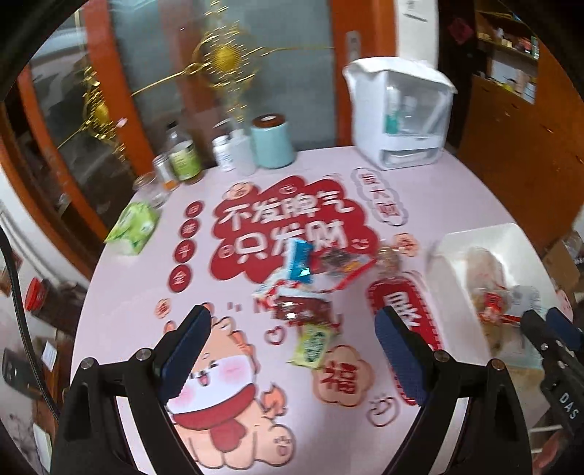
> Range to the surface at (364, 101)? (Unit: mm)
444 millimetres
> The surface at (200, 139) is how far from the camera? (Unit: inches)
23.6 inches
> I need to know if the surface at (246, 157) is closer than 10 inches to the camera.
No
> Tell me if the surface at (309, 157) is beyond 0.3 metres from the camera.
Yes
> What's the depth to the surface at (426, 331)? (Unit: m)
0.279 metres
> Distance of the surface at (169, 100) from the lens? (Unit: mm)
476 millimetres
